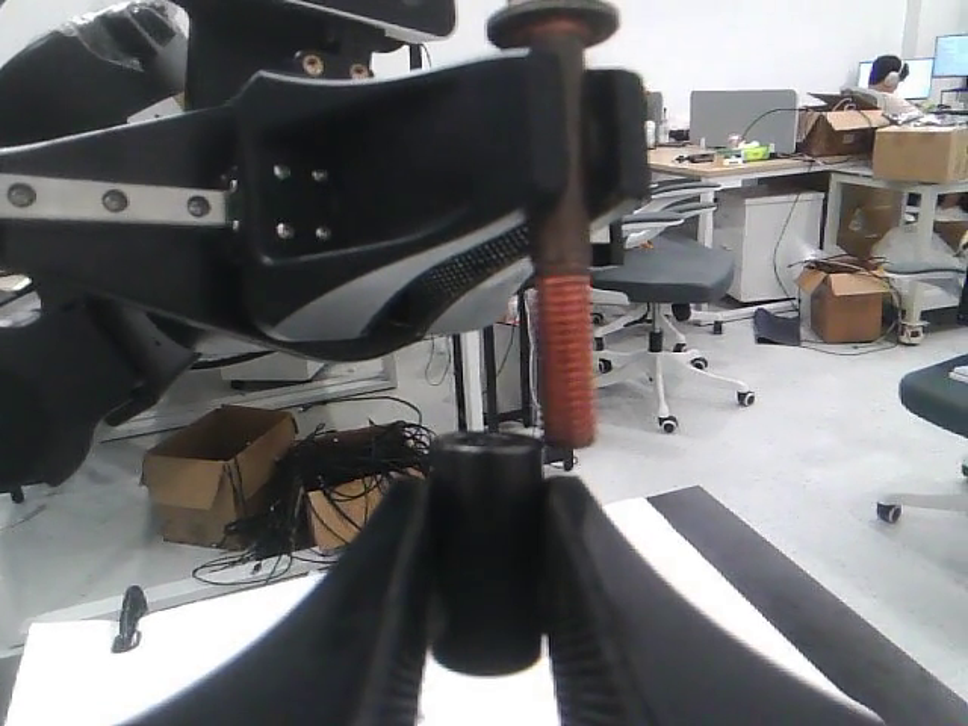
What would a ruler say the black sleeve is, lengthwise? In centimetres, please. Answer in JSON.
Answer:
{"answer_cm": 3.4}
The black sleeve width? In centimetres, please. Answer in JSON.
Answer:
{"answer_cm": 1.6}
How far does the camera sit from the black sleeve? In centimetres, please. Answer in JSON.
Answer:
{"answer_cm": 10.6}
